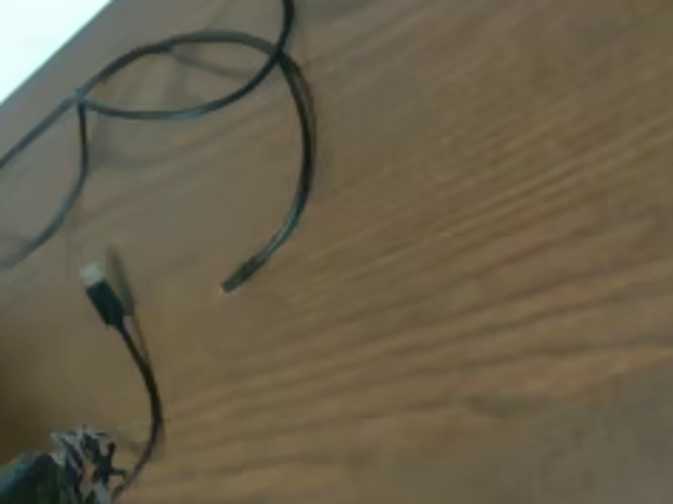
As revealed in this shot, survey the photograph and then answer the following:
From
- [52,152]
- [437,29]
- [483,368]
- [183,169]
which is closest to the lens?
[483,368]

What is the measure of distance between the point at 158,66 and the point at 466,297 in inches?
11.11

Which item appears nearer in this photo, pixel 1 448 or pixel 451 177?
pixel 451 177

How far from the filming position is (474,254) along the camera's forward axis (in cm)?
41.6

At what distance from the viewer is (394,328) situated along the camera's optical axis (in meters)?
0.445

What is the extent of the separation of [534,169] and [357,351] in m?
0.129

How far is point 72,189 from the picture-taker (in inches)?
25.53

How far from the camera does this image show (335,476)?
463mm

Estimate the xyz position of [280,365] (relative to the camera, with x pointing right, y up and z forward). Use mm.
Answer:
(-28, -59, 495)

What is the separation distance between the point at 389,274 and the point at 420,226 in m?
0.030

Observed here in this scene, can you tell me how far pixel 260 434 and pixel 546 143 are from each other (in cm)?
22.1

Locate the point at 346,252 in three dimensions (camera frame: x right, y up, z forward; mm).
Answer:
(6, 0, 470)

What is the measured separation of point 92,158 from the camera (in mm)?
635

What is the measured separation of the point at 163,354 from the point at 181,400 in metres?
0.031

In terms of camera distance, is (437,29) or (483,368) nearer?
(483,368)

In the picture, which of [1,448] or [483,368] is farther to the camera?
[1,448]

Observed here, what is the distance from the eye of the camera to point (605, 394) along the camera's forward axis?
367 millimetres

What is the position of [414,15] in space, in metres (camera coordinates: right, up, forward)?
(0.040, 0.117, 0.452)

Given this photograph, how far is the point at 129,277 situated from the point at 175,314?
53mm

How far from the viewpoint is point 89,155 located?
638 millimetres

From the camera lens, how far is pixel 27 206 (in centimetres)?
68.8

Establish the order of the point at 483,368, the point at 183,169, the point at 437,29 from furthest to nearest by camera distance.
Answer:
the point at 183,169 > the point at 437,29 > the point at 483,368

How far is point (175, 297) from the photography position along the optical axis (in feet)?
1.841
